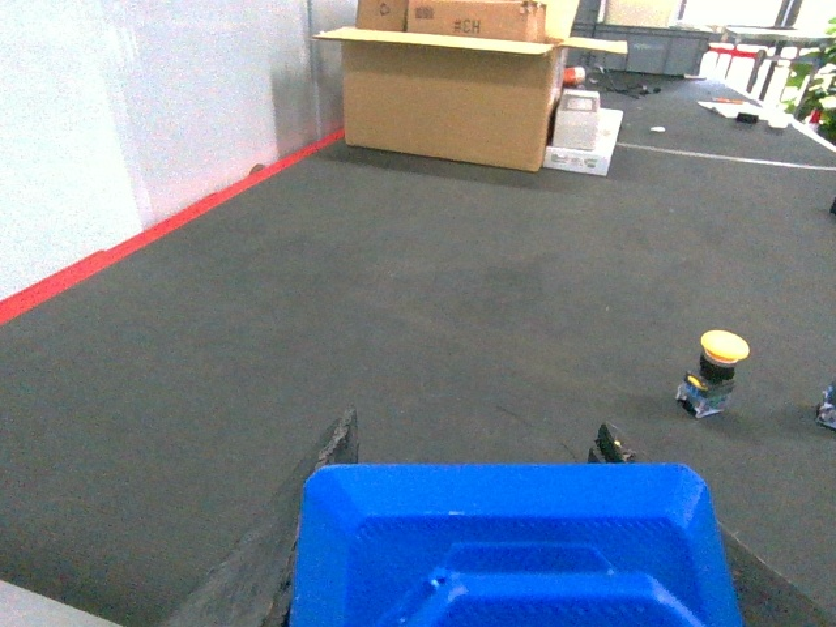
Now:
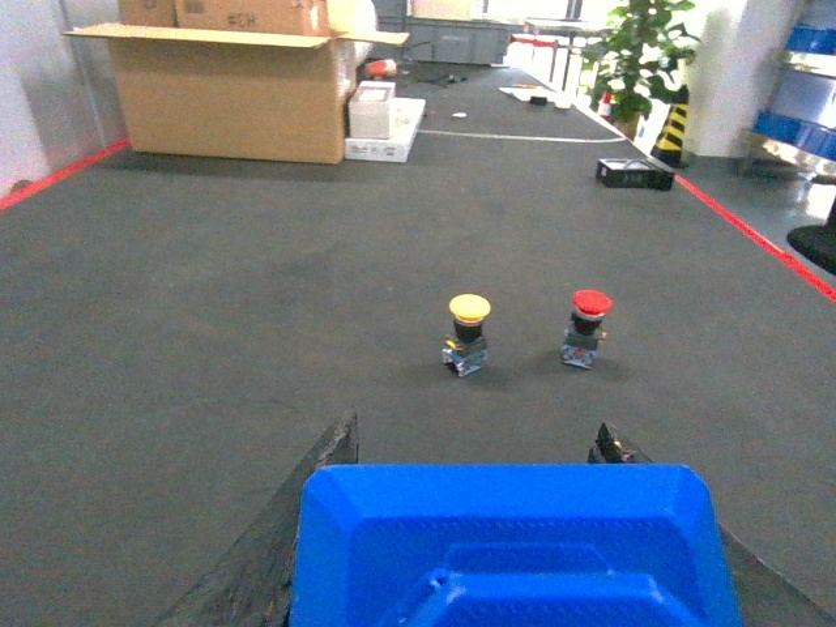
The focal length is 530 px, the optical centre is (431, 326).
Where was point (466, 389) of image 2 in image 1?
[705, 433]
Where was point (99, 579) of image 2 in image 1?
hidden
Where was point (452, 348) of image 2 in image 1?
[694, 386]
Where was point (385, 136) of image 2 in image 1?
[589, 147]
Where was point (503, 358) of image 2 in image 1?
[744, 404]
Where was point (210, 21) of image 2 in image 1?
[437, 26]
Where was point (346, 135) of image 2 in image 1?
[548, 143]
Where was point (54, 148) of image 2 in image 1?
[283, 137]
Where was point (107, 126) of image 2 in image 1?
[326, 119]
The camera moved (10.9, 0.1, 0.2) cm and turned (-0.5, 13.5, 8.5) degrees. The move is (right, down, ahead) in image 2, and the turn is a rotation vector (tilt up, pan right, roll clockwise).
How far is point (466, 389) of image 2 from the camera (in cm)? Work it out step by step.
In image 1: (705, 433)
Lens distortion: small
Corrected for the turn = (705, 433) rotated by (0.5, -13.5, -8.5) degrees = (573, 390)
Disparity in x = 573 - 466 = 107 px
Pixels from centre = 573 - 431 = 142 px
Depth = (focal length * move right - pixels from centre * move ahead) / disparity = (530 * 10.9 - 142 * 0.2) / 107 = (5777 - 28.4) / 107 = 5748.6 / 107 = 53.7 cm
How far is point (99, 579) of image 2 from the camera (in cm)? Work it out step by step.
In image 1: hidden, so can't triangulate
Depth by eye ~ 35.3 cm
